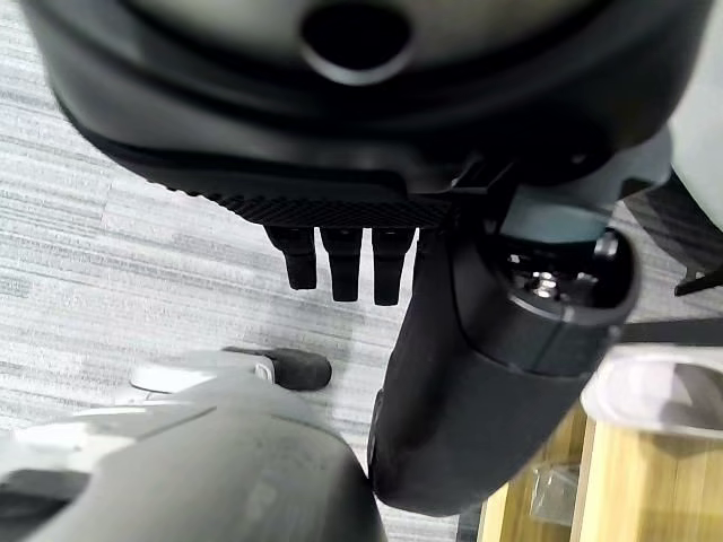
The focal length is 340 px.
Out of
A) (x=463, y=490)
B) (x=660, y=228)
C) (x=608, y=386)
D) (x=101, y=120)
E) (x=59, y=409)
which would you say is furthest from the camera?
(x=660, y=228)

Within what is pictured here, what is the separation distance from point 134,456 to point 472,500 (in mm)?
79

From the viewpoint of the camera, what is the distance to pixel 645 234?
2.338ft

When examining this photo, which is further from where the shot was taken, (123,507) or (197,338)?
(197,338)

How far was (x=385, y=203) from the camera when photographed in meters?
0.07

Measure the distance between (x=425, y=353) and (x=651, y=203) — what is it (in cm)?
88.2

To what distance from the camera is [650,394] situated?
0.35 m

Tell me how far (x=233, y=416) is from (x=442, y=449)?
7.0 cm

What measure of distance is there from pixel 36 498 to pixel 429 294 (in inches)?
3.55

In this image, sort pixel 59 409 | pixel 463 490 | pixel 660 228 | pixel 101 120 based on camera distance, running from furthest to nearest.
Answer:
pixel 660 228, pixel 59 409, pixel 463 490, pixel 101 120

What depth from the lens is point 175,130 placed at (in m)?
0.05

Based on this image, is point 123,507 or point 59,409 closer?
point 123,507

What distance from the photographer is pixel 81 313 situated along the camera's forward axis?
511 mm

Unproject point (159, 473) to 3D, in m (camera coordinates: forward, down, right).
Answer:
(0.073, 0.041, -0.047)

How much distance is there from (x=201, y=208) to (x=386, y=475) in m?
0.57

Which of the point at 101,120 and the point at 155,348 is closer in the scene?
the point at 101,120

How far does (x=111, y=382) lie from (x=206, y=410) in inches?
20.66

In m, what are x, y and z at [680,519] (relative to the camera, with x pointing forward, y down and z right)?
(0.369, 0.260, 0.330)

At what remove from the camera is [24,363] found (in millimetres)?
493

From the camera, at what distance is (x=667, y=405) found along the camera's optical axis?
13.69 inches

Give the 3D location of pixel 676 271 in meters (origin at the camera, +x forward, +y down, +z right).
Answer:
(0.720, -0.024, 0.622)

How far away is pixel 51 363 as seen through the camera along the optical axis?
50.0 cm

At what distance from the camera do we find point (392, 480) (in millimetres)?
88
